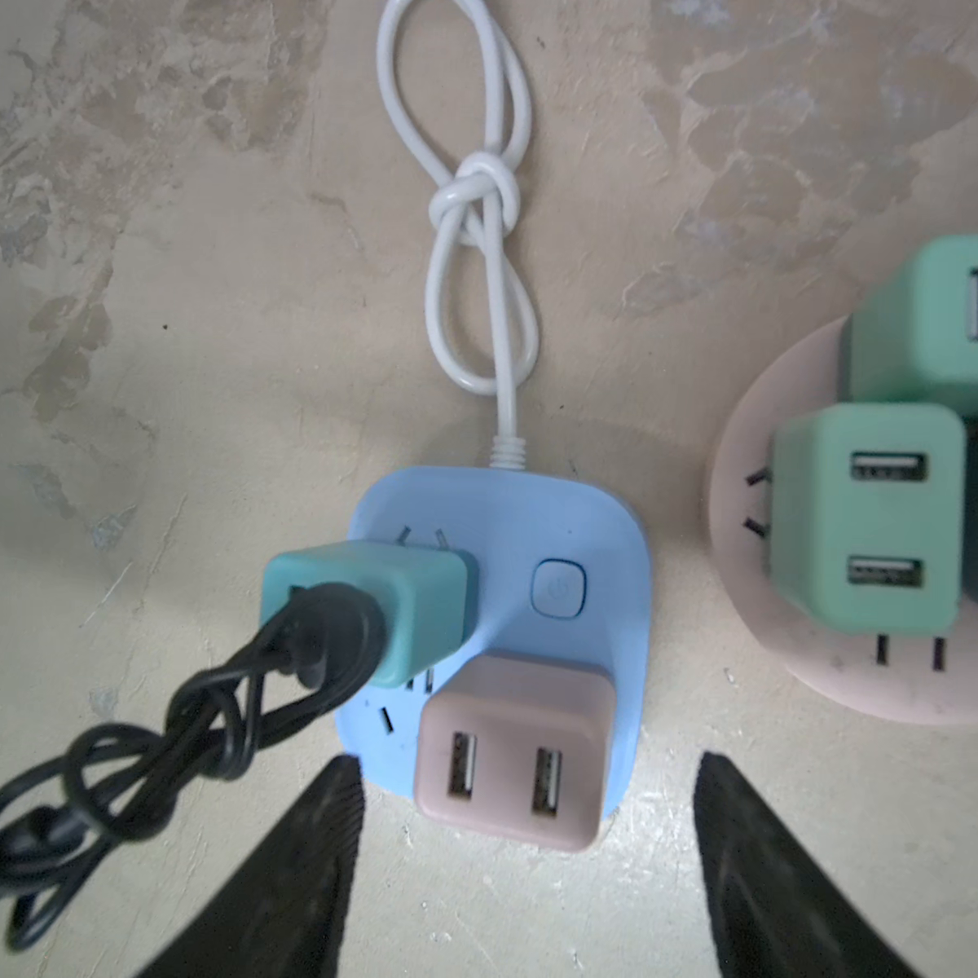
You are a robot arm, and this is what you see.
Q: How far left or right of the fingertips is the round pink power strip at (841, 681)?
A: It comes to 8.2 centimetres to the right.
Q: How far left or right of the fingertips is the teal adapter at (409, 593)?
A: It comes to 2.6 centimetres to the left.
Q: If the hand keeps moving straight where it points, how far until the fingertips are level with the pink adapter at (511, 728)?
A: 1.9 centimetres forward.
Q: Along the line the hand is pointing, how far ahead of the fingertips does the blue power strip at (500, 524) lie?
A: 7.9 centimetres more.
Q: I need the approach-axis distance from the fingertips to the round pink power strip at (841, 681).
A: It's 4.3 centimetres.
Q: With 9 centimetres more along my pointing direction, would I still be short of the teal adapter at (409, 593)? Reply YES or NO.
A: NO
